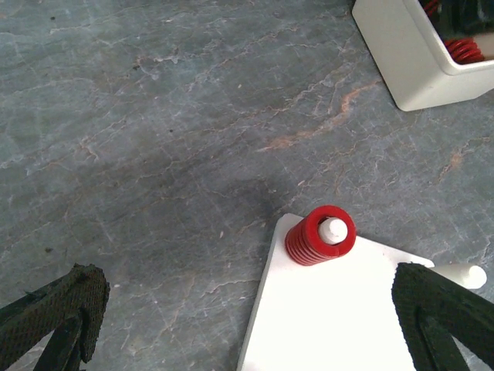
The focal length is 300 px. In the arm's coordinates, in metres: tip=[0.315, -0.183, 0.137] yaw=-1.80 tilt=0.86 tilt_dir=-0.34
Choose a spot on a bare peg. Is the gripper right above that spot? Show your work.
Bare peg: pixel (463, 273)
Where the gripper would land: (230, 308)
Gap right in the image ≈ 0.126 m
Gap up in the image ≈ 0.016 m
Image right, in the arm's axes = (cos(yaw), sin(yaw)) = (cos(-1.80), sin(-1.80)) = (-0.227, -0.974)
Image up, in the arm's axes = (-sin(yaw), cos(yaw)) = (0.974, -0.227)
Move = gap right × image right + gap up × image up = 0.126 × (-0.227, -0.974) + 0.016 × (0.974, -0.227) = (-0.013, -0.126) m
New position = tip + move = (0.315, -0.183) + (-0.013, -0.126) = (0.302, -0.309) m
Length of the move = √((-0.013)² + (-0.126)²) = 0.127 m
Lined up (within 0.02 m)? 0.127 ≥ 0.02, so no
